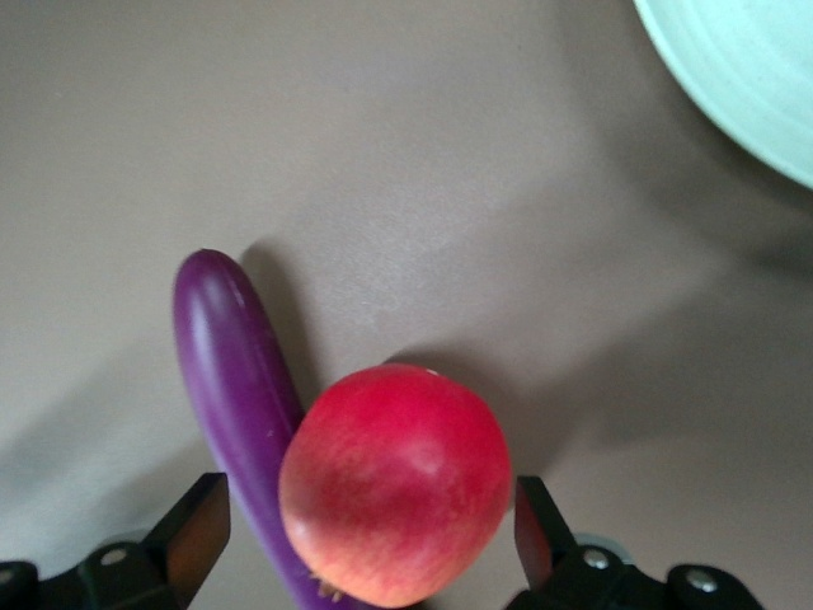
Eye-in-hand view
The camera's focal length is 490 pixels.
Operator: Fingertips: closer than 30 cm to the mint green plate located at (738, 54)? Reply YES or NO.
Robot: YES
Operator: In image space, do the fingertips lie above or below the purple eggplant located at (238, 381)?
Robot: below
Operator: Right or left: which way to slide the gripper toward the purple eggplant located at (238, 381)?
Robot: left
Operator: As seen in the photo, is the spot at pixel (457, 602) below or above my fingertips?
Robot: below
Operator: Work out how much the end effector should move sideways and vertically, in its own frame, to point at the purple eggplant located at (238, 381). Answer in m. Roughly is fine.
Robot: 0.05 m left, then 0.03 m up
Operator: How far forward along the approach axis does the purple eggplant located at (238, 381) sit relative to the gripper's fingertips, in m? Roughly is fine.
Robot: 0.02 m
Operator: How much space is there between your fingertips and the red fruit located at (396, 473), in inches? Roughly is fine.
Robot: 1 in
